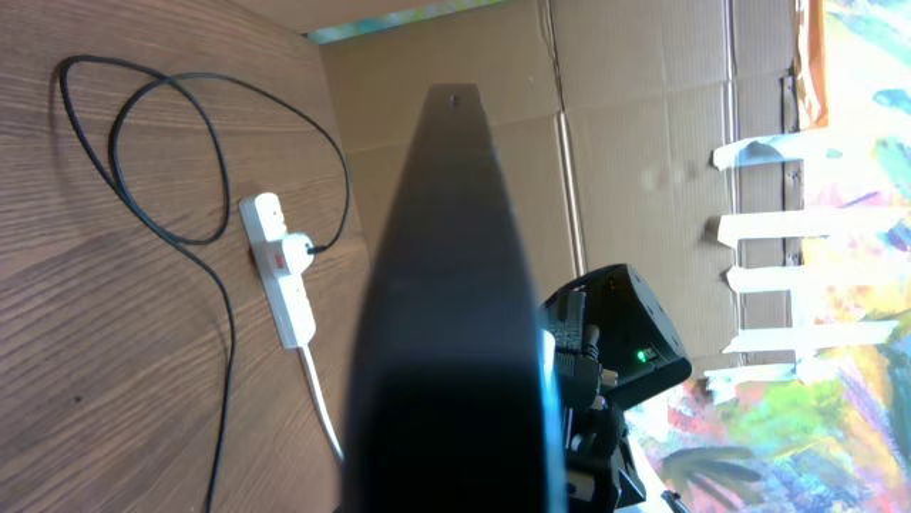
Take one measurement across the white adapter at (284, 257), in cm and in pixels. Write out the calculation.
Actual size ≈ 20.5 cm
Edge pixels: (264, 192), (310, 337)
Apparent size = √((310 − 264)² + (337 − 192)²) = 152 px
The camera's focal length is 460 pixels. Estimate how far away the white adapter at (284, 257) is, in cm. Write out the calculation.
Distance = focal length × actual size / apparent size = 460 × 20.5 / 152 = 62.0 cm
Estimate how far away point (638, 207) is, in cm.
91.8
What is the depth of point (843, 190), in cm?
85.8
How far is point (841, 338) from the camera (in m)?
0.941
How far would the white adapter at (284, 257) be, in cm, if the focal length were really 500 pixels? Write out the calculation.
Distance = focal length × actual size / apparent size = 500 × 20.5 / 152 = 67.4 cm
